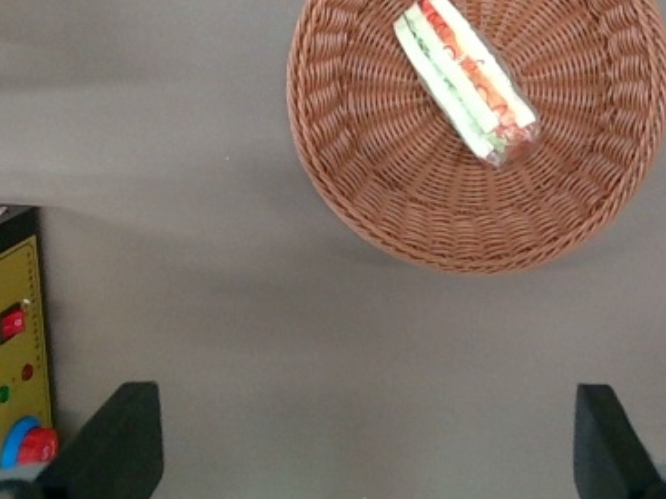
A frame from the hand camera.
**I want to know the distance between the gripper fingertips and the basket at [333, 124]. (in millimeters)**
About 424 mm

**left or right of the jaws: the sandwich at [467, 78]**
Right

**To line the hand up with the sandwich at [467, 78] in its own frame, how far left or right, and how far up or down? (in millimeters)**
43 mm right; 60 mm up

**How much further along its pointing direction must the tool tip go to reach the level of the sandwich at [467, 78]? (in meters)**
About 0.34 m

